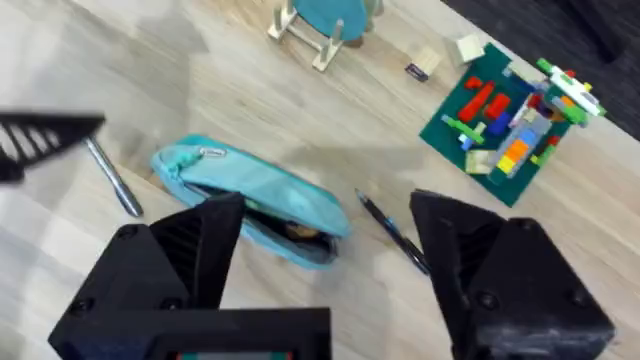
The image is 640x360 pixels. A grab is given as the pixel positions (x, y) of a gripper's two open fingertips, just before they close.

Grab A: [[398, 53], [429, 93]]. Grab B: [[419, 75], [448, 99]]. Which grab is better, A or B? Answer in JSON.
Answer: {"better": "A", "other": "finger_hits_object"}

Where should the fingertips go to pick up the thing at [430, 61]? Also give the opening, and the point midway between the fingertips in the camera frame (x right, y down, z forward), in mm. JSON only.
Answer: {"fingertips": [[406, 53], [435, 78]], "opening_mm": 49, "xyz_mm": [124, -141, 474]}

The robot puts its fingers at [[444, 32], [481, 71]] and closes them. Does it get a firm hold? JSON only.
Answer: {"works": true}

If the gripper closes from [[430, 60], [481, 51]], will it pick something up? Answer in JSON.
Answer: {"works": false, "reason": "blocked"}

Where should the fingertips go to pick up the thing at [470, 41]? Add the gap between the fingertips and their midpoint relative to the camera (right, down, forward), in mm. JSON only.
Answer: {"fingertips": [[457, 32], [464, 76]], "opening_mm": 58, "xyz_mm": [178, -157, 478]}

